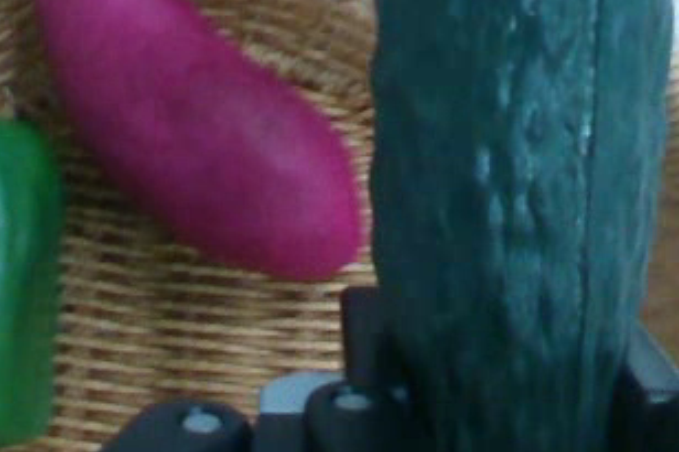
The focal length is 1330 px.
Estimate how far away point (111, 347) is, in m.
0.350
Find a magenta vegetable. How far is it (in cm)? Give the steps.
Position in the image: (219, 148)
Endpoints: (115, 179), (235, 47)
Size in the image = √((235 - 115)² + (179 - 47)²) = 178 px
Actual size ≈ 4.4 cm
Distance = focal length · actual size / size in the image = 1330 · 4.4 / 178 = 32.9 cm
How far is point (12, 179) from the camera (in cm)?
30.6
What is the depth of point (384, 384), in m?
0.146
